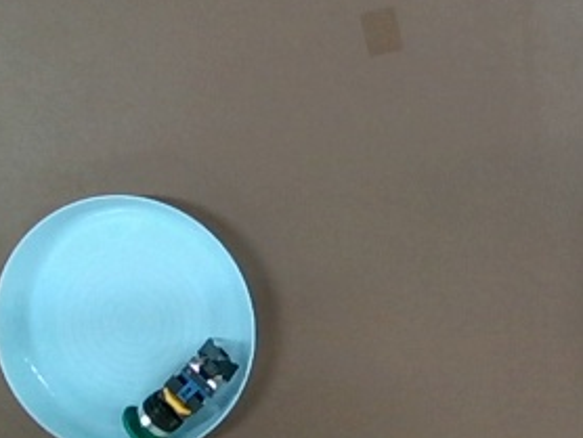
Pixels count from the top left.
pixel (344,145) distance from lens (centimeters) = 55.1
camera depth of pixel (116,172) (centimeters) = 58.2
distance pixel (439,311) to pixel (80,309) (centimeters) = 25.2
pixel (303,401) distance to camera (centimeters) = 57.3
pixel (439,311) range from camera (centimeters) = 55.0
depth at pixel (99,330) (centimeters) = 59.1
